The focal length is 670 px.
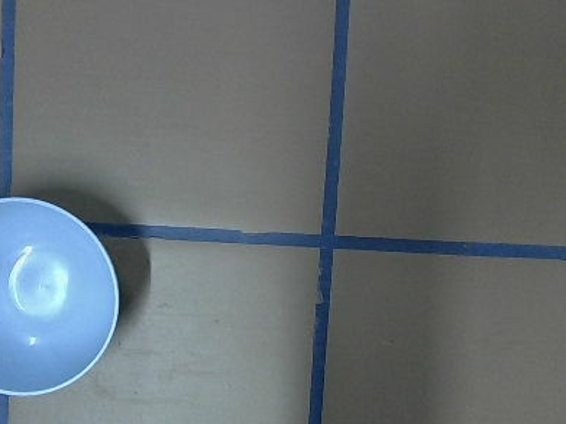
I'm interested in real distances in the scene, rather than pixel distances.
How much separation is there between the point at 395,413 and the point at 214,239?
190 millimetres

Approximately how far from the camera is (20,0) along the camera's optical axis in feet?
1.594

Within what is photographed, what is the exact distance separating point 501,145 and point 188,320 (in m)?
0.263

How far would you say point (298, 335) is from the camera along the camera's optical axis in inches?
19.74

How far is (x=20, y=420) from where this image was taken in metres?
0.497

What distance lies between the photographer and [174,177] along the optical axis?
0.495m

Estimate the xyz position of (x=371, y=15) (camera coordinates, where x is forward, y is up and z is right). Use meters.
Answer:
(0.496, 0.140, 0.062)

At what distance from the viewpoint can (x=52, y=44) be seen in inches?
19.21

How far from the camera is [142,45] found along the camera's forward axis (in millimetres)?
490

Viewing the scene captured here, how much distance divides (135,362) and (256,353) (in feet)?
0.305

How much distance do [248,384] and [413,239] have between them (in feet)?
0.539

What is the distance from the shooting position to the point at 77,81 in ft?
1.606

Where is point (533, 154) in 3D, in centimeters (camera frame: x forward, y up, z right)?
(50.3, 4.1, 18.1)

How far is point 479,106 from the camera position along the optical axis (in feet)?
1.644

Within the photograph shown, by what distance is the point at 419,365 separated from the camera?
1.658 feet

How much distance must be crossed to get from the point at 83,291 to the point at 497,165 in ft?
1.041

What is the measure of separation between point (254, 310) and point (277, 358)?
0.040m

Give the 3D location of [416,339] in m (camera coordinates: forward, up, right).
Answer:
(0.505, -0.095, 0.099)
